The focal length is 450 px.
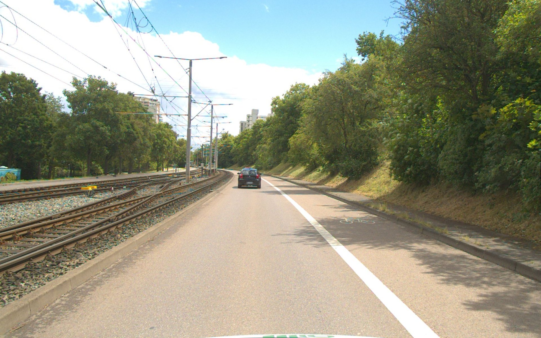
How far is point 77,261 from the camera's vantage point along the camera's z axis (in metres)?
6.94

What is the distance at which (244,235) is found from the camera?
34.9 feet

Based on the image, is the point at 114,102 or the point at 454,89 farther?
the point at 114,102

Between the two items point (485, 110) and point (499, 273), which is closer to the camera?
point (499, 273)

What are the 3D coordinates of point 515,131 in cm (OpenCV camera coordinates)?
(599, -83, 1132)

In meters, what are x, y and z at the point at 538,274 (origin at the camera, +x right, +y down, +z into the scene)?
(3.80, 1.48, 6.55)

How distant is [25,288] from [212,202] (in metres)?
14.7

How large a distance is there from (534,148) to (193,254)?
818 centimetres

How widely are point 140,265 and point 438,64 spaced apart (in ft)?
34.4

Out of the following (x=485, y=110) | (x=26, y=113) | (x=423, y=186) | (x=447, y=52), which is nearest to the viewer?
(x=485, y=110)

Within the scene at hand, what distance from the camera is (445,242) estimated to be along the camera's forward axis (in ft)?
31.5

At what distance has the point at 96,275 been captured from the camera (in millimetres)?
6318

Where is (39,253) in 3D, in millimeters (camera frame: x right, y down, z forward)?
(-3710, 1318, 7169)

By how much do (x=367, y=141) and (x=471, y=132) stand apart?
15.2 meters

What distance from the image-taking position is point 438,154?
15851 mm

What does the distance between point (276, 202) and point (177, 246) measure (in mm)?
11506

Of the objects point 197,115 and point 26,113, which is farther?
point 26,113

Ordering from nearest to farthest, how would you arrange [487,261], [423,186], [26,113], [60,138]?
[487,261] → [423,186] → [60,138] → [26,113]

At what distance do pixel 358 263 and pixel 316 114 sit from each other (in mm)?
24145

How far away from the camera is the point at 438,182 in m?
17.3

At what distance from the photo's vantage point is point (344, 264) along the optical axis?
7431 mm

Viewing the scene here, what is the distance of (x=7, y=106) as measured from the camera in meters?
54.3

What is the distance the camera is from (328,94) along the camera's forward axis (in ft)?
99.9
